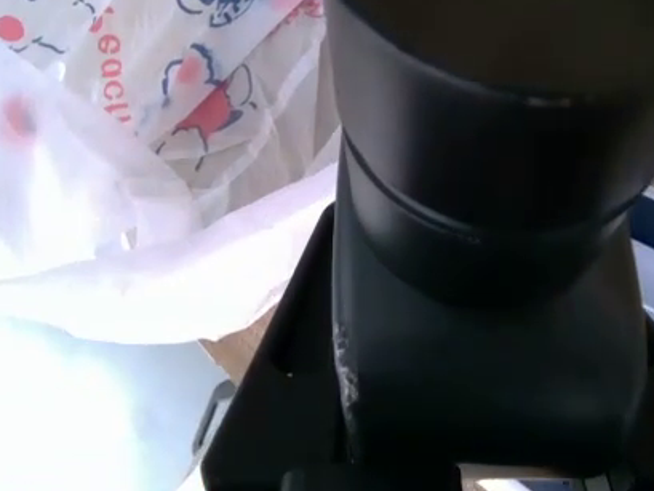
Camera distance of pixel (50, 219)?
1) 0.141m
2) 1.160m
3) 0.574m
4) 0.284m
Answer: 4
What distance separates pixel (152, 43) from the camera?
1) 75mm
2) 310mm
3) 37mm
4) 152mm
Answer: 2
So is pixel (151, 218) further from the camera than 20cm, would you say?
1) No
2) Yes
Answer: 2
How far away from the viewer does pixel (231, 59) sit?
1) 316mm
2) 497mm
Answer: 1
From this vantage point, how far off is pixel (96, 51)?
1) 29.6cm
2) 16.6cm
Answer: 1
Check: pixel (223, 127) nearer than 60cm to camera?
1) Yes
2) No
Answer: 1
